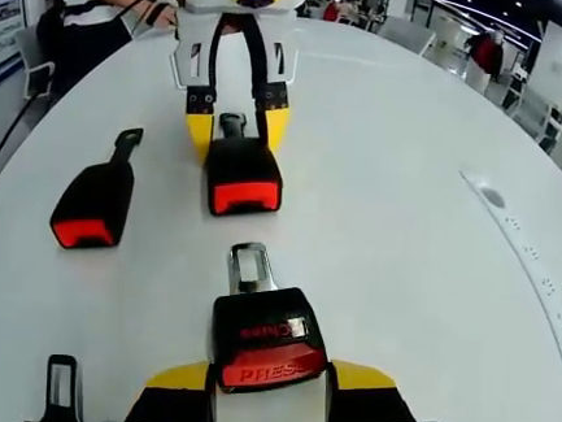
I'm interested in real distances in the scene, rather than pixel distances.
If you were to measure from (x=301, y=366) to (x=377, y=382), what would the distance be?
36mm

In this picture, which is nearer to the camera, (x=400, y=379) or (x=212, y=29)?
(x=400, y=379)

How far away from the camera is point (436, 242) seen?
0.656ft

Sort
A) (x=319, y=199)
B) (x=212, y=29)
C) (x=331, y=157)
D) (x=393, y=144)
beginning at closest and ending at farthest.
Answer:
(x=212, y=29) < (x=319, y=199) < (x=331, y=157) < (x=393, y=144)

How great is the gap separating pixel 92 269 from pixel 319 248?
153 millimetres

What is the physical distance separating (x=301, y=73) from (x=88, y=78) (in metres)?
0.443

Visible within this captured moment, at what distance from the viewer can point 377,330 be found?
0.471 ft

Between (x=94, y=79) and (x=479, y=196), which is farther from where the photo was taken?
(x=94, y=79)

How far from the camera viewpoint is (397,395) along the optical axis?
2.75 inches

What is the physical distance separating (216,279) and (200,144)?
0.360 feet

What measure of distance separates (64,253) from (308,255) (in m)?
0.174

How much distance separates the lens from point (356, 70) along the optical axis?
0.504 m

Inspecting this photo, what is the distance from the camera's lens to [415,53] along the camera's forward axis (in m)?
1.020

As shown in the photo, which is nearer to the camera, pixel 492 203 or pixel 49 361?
pixel 49 361

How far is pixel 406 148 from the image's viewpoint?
0.963 ft

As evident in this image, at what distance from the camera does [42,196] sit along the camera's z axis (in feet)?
0.618

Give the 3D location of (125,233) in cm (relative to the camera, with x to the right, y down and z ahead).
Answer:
(-10.9, 1.3, 17.1)

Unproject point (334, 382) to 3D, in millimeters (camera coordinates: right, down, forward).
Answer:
(20, 60, 83)

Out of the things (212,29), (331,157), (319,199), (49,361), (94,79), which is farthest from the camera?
(94,79)

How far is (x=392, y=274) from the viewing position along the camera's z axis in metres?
0.173

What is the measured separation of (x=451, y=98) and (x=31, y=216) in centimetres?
78.8

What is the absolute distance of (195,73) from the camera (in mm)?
177

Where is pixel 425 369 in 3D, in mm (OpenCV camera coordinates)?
(89, 90, 128)
